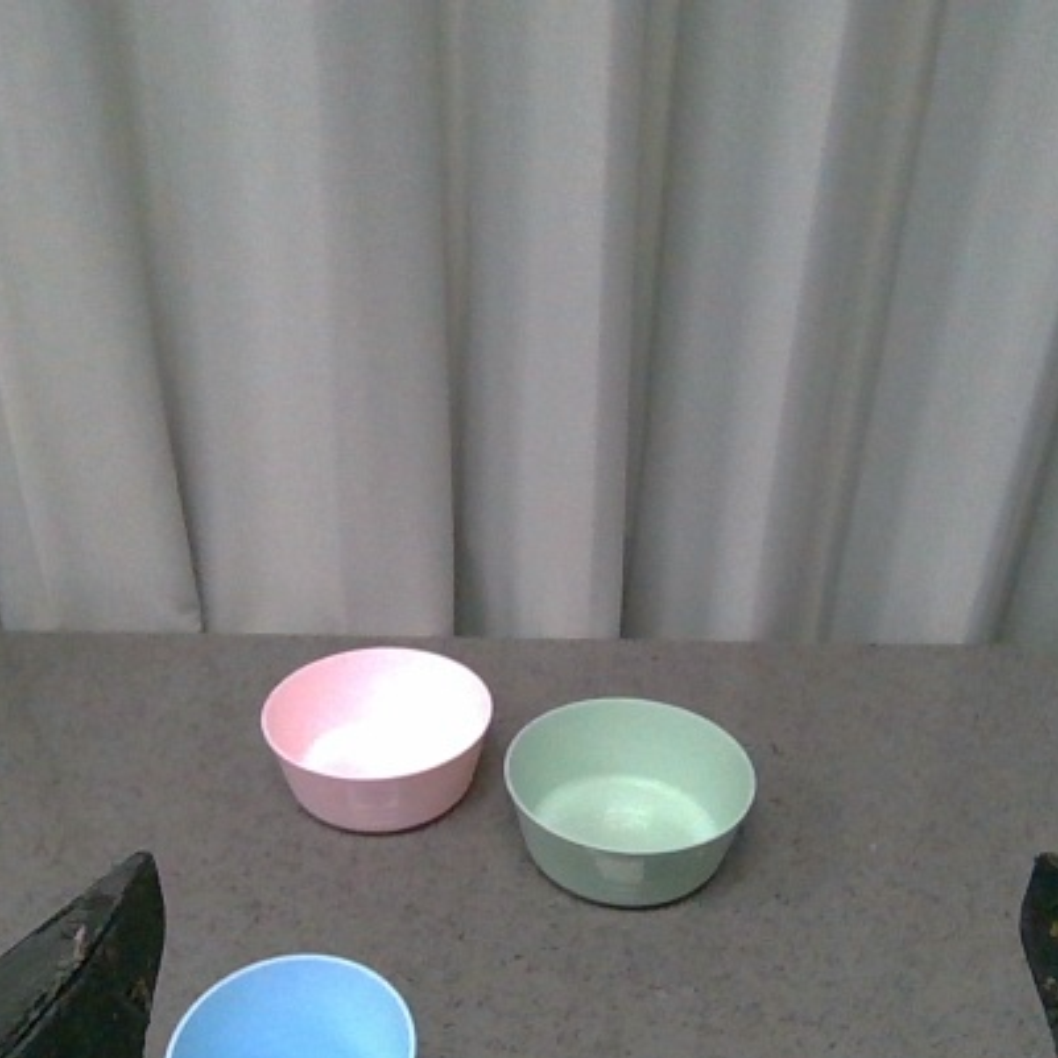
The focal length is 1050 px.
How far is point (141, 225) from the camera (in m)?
0.597
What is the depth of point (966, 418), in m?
0.644
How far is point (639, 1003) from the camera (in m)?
0.441
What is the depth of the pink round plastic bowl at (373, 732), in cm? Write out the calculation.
Physical size ≈ 11.2 cm
Opposite edges: (267, 740), (481, 740)
Apparent size = 481 - 267 = 214 px
Distance from the camera = focal length * physical size / apparent size = 1050 * 11.2 / 214 = 55.0 cm
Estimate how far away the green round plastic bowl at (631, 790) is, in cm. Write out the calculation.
Physical size ≈ 11.3 cm
Opposite edges: (515, 803), (750, 803)
Apparent size = 750 - 515 = 235 px
Distance from the camera = focal length * physical size / apparent size = 1050 * 11.3 / 235 = 50.5 cm
